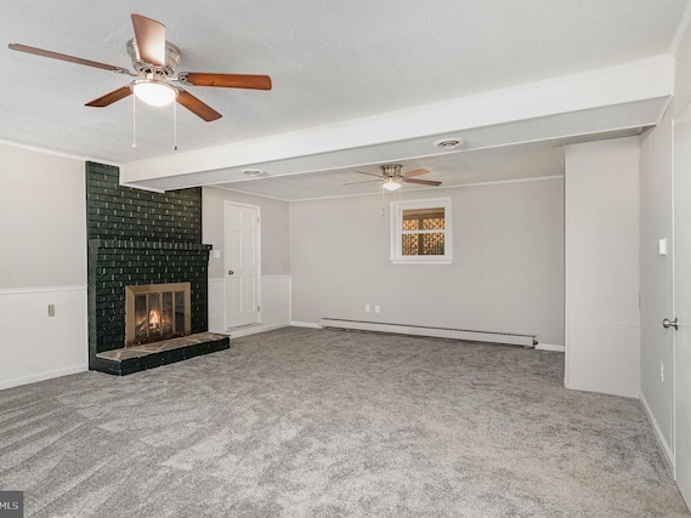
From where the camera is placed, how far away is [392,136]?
3386 millimetres

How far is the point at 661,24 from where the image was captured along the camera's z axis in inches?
86.8

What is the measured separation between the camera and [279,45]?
2.31m

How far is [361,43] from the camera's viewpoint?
7.57ft

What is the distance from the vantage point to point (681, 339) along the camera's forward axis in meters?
2.29

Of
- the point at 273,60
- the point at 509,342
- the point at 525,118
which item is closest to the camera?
the point at 273,60

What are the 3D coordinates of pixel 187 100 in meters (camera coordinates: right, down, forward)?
(-0.93, -0.94, 2.43)

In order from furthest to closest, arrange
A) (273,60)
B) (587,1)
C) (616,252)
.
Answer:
(616,252), (273,60), (587,1)

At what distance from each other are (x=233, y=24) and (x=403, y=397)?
320 cm

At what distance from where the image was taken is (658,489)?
235cm

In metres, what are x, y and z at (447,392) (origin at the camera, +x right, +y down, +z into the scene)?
(0.96, 1.26, 3.99)

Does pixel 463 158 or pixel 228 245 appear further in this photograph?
pixel 228 245

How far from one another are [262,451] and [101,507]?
944 mm

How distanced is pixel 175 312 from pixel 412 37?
188 inches

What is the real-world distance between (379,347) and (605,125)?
154 inches

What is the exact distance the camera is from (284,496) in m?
2.19

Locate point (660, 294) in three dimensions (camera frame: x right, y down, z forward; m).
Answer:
(2.13, 0.24, 2.94)

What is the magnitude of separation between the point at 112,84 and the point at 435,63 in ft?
6.96

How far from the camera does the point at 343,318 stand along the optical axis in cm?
765

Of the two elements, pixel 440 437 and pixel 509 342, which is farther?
pixel 509 342

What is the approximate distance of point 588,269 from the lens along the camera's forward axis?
3991 millimetres

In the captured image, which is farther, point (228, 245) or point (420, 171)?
point (228, 245)

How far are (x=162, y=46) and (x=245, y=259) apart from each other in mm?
5292
